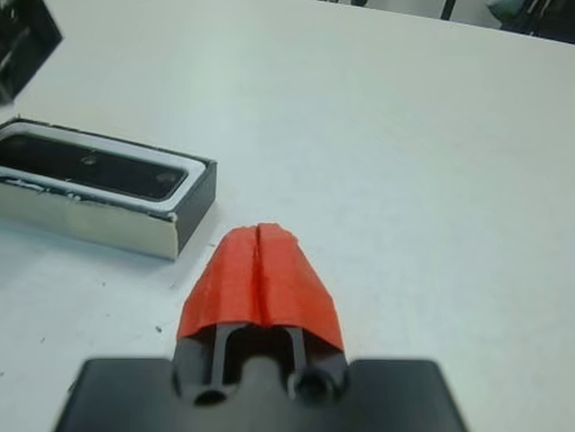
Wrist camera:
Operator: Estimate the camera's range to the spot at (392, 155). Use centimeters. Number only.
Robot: 25.4
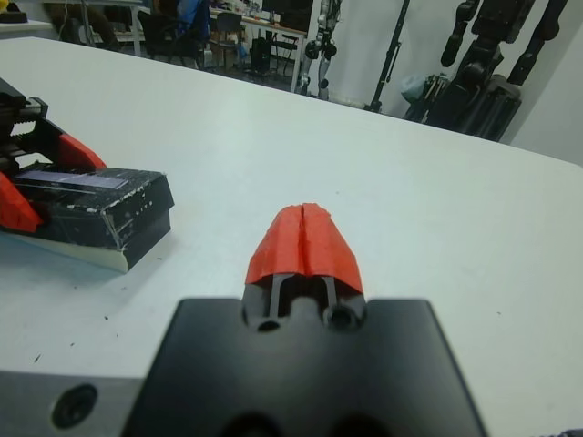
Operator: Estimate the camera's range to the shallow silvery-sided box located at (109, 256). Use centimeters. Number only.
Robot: 16.0
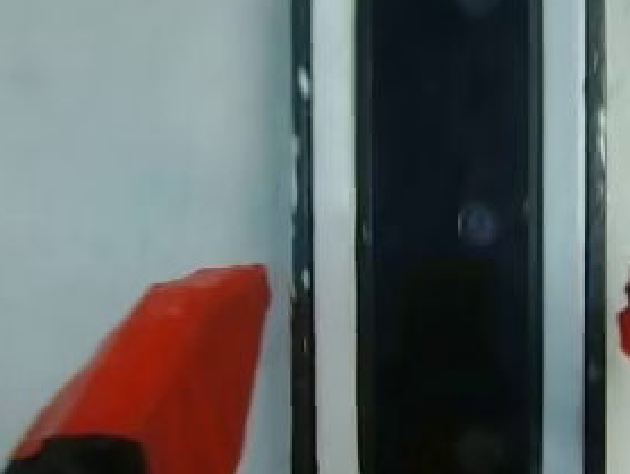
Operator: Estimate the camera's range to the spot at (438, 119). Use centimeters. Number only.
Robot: 11.0
